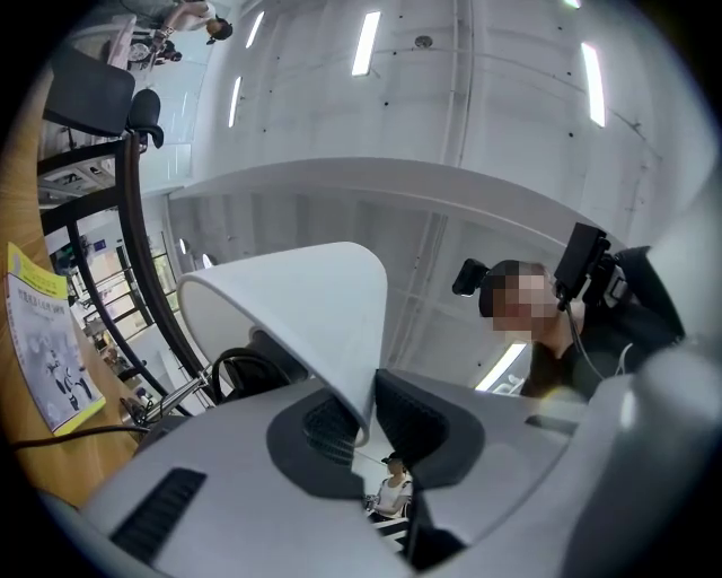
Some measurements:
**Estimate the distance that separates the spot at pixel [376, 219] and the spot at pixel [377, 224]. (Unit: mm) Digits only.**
72

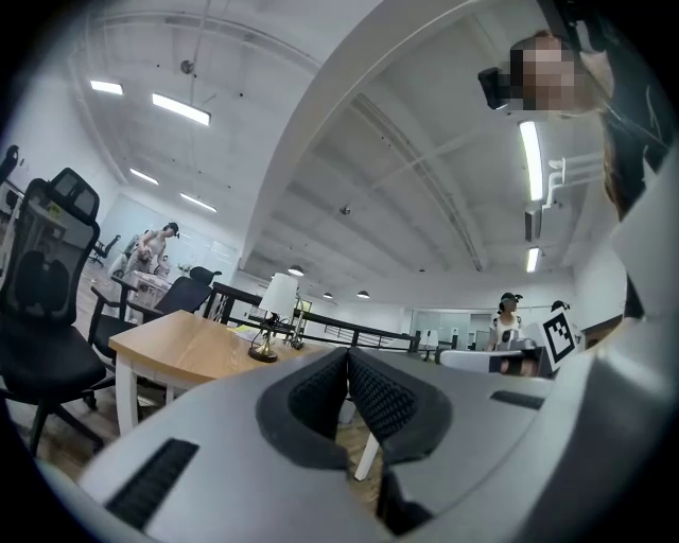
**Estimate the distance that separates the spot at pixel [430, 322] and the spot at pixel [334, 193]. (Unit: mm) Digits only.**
5565

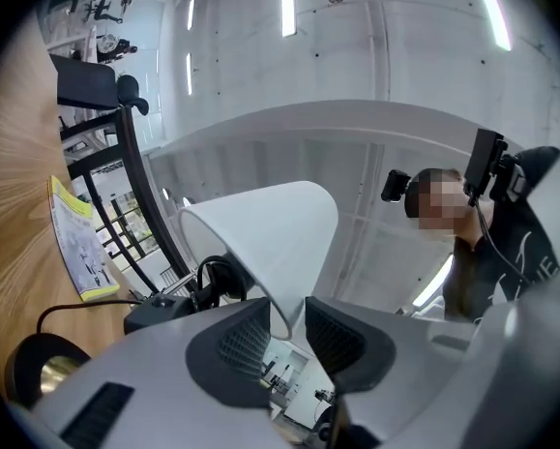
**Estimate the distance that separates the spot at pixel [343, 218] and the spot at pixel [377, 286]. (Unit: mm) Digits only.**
1785

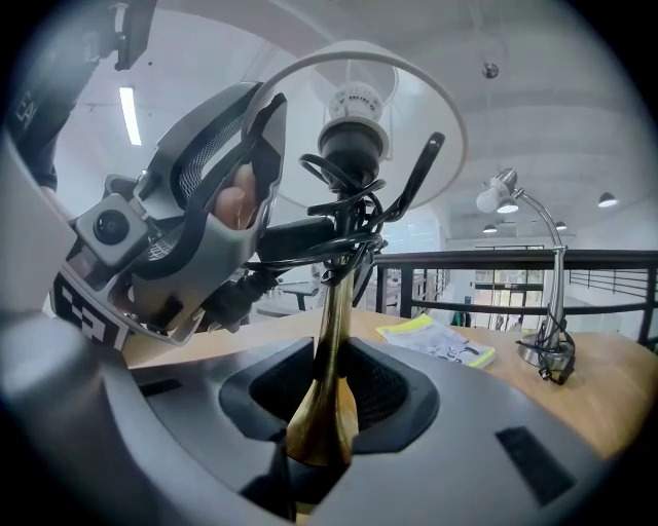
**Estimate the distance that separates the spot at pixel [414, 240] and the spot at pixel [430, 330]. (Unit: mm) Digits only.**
4920

